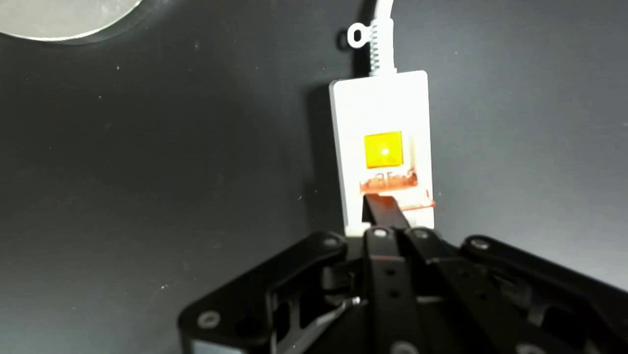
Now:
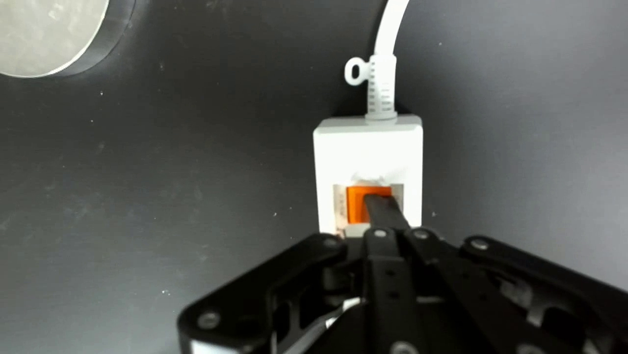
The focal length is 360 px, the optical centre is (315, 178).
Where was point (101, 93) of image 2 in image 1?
[117, 67]
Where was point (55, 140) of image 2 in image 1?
[45, 117]
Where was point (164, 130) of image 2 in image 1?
[190, 112]
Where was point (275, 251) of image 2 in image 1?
[296, 235]
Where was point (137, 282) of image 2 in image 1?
[129, 279]
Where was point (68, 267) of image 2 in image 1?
[36, 267]
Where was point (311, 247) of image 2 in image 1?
on the gripper
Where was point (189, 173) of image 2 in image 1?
[213, 157]
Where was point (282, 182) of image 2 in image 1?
[311, 167]
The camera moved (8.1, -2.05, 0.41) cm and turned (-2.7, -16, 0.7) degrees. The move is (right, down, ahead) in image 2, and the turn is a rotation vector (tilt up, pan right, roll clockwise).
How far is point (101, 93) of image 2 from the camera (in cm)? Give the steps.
Same point in image 1: (117, 67)
Lens distortion: small
Corrected for the turn = (117, 67) rotated by (2.7, 16, -0.7) degrees = (230, 62)
Shift in x = 230 - 101 = 129 px
Pixels from centre = 230 - 315 = -85 px
Depth = (focal length * move right - pixels from centre * move ahead) / shift = (360 * 8.1 - (-85) * 0.41) / 129 = (2916 - (-34.85)) / 129 = 2950.85 / 129 = 22.9 cm
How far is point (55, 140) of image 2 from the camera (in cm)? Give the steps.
Same point in image 1: (45, 117)
Lens distortion: small
Corrected for the turn = (45, 117) rotated by (2.7, 16, -0.7) degrees = (176, 112)
Shift in x = 176 - 55 = 121 px
Pixels from centre = 176 - 315 = -139 px
Depth = (focal length * move right - pixels from centre * move ahead) / shift = (360 * 8.1 - (-139) * 0.41) / 121 = (2916 - (-56.99)) / 121 = 2972.99 / 121 = 24.6 cm
